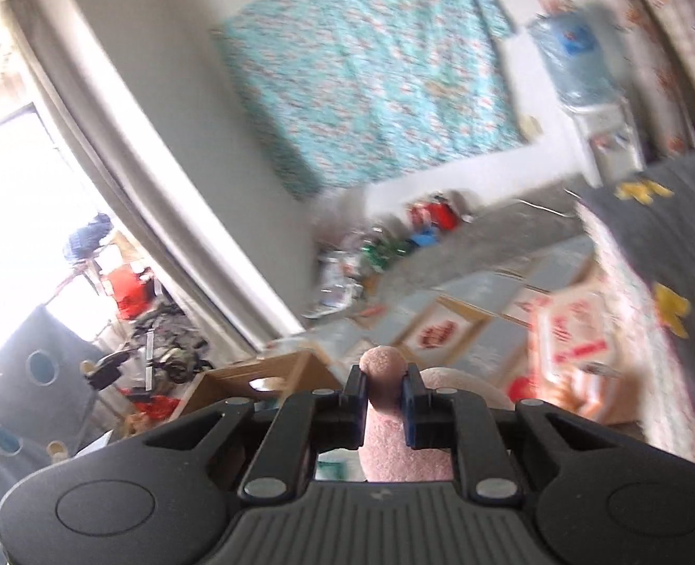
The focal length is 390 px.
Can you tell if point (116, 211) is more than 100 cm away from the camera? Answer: Yes
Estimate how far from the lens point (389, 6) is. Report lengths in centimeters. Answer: From where the picture was taken, point (389, 6) is about 133.6 cm away.
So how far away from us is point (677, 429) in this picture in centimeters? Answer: The picture puts point (677, 429) at a depth of 21.7 cm.
